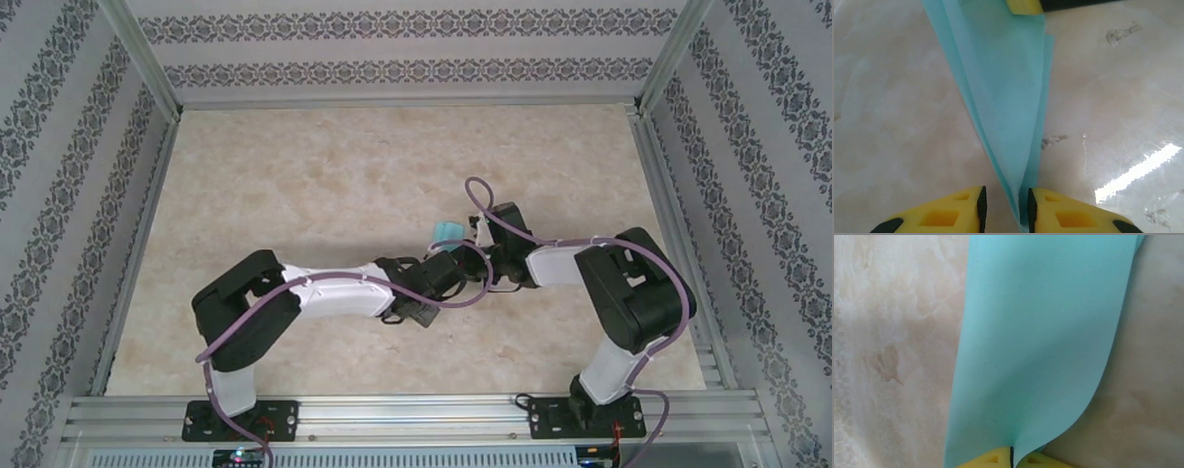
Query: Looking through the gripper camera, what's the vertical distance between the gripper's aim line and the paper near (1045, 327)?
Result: Up: 51 mm.
